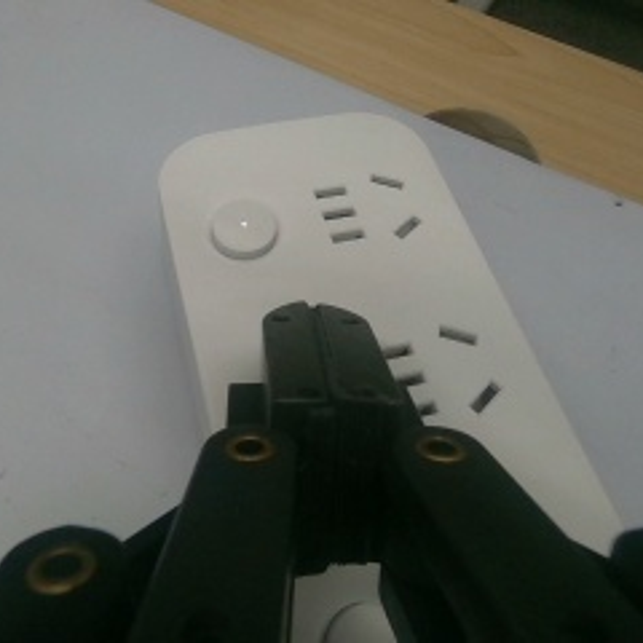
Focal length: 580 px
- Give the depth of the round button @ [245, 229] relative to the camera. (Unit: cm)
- Approximately 12.6 cm.
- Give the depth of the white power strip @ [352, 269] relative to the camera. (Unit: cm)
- Approximately 12.6 cm.
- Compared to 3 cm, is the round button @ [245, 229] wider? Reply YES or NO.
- NO.
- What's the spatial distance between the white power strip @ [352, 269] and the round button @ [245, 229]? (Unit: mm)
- Approximately 25 mm.
